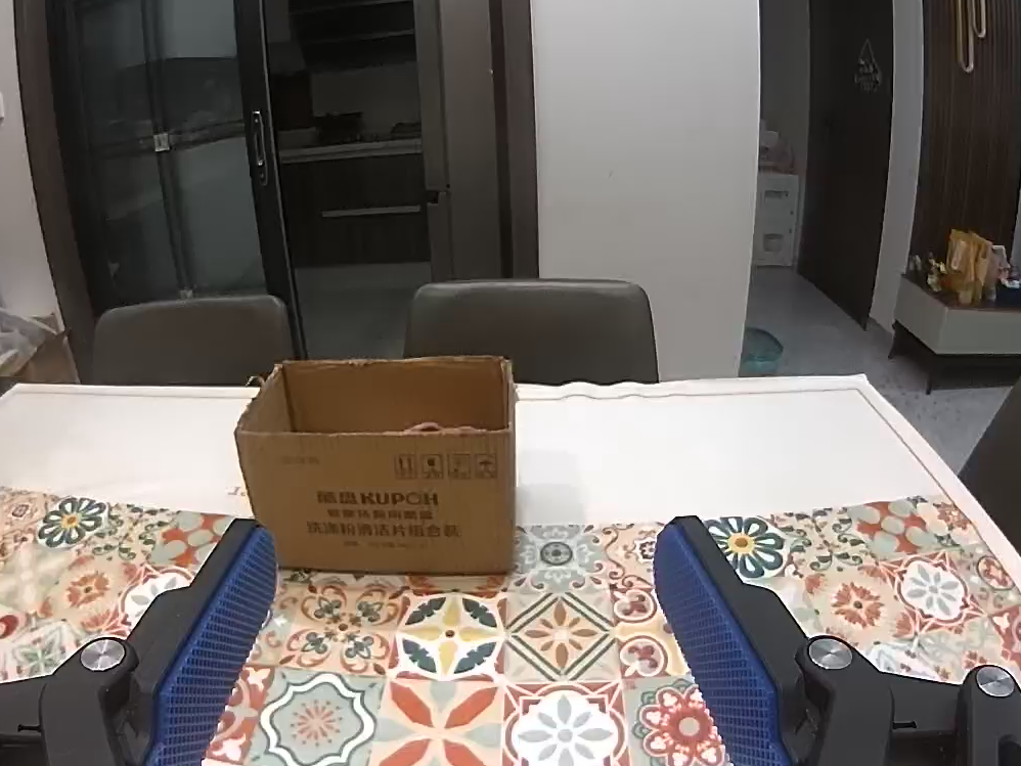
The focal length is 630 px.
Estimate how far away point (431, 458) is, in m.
0.491
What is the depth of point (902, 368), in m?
2.292
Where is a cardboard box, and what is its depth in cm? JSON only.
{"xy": [349, 490], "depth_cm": 50.8}
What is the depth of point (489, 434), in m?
0.480
